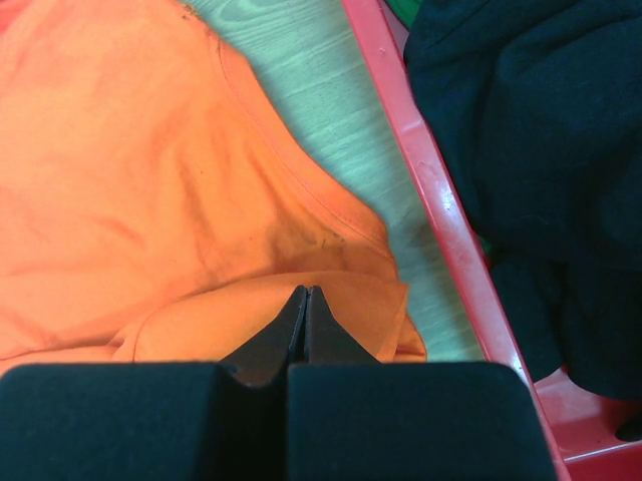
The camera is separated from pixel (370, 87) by 23.4 centimeters.
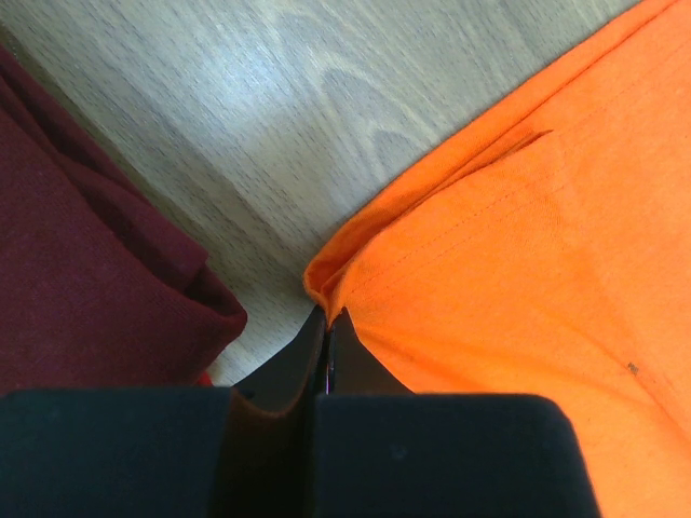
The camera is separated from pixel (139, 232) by 10.6 centimeters.
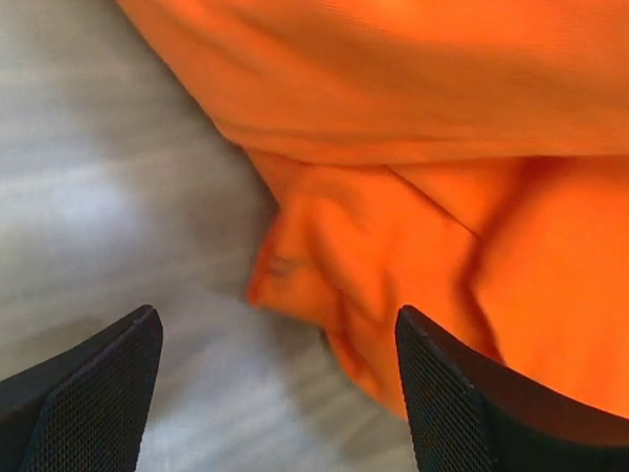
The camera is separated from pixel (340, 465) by 21.8 centimeters.
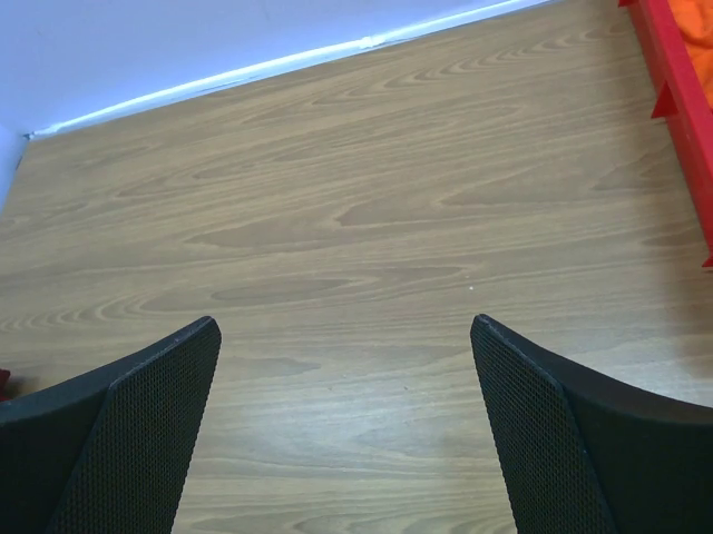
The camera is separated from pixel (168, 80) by 63.0 centimeters.
